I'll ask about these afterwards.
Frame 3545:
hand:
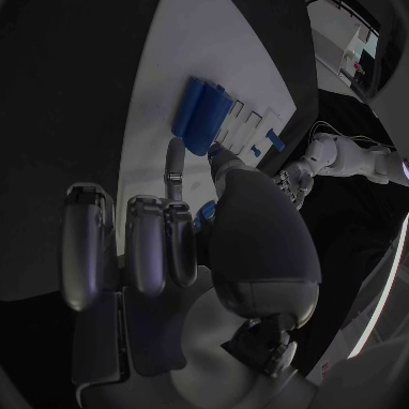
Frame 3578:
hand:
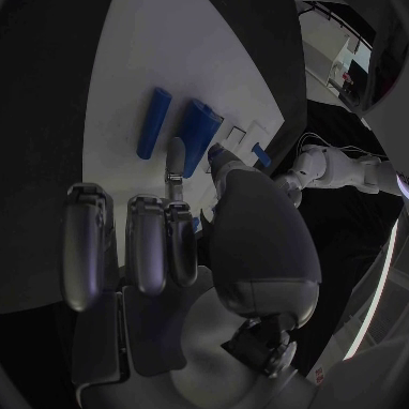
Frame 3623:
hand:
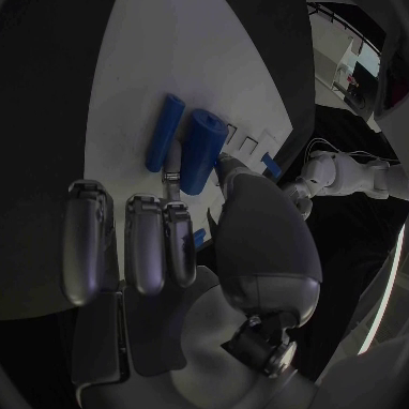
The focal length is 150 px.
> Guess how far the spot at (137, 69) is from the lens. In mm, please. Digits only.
59
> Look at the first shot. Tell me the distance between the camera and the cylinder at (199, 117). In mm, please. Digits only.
120
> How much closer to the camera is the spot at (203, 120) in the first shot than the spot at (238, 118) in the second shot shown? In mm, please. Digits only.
53
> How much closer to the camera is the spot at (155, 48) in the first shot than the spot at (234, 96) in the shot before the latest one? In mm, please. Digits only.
71
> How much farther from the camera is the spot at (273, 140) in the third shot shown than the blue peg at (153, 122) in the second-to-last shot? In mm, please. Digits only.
144
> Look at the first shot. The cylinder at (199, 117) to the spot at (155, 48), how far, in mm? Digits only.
61
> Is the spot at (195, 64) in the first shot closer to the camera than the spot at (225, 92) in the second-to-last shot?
Yes.
